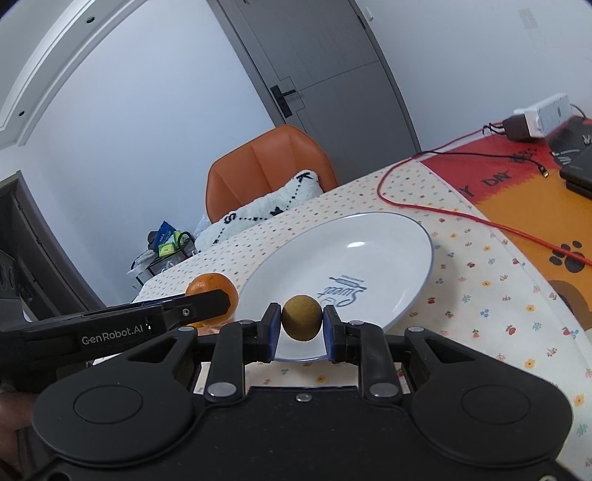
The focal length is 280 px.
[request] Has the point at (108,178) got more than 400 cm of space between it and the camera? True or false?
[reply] False.
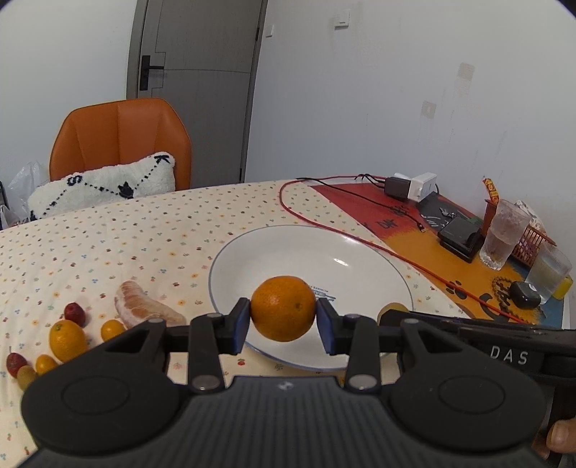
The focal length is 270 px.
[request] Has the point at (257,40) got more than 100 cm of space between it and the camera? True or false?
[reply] True.
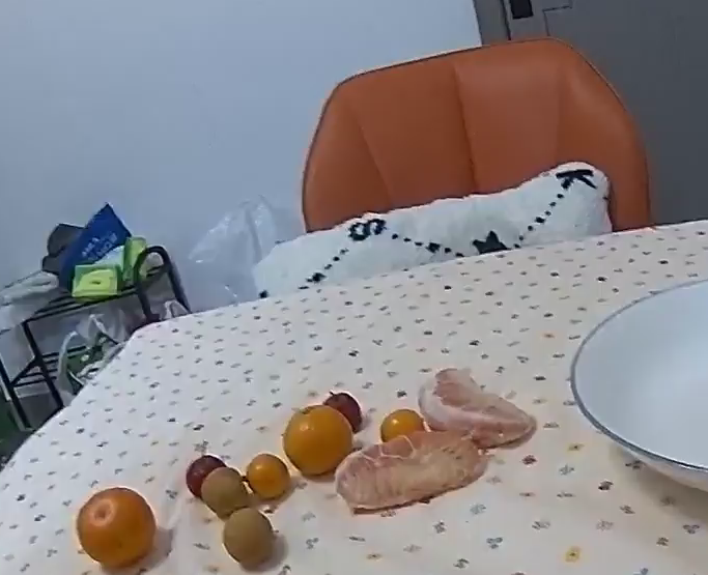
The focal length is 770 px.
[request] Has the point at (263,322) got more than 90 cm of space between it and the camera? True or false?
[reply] False.
